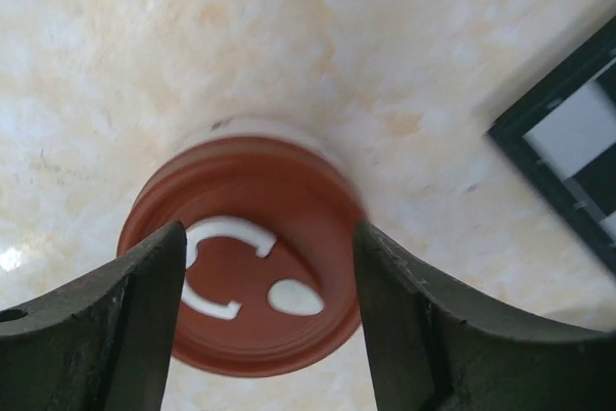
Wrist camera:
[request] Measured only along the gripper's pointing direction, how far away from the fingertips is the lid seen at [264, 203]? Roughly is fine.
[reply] 1 in
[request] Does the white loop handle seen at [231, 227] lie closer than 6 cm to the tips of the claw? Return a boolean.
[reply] true
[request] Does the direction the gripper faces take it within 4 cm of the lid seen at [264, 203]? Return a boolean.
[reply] true
